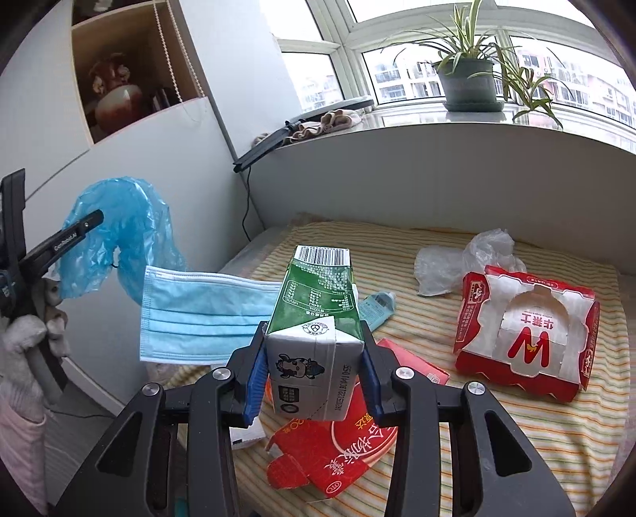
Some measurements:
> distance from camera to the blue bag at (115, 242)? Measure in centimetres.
22.3 cm
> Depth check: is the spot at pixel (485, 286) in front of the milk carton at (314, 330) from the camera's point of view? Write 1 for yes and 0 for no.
0
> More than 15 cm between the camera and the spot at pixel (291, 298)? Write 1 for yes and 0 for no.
0
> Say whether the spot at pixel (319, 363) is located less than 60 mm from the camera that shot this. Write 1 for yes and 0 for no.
0
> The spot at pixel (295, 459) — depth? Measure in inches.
5.3 in
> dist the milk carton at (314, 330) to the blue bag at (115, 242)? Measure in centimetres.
27.7 cm
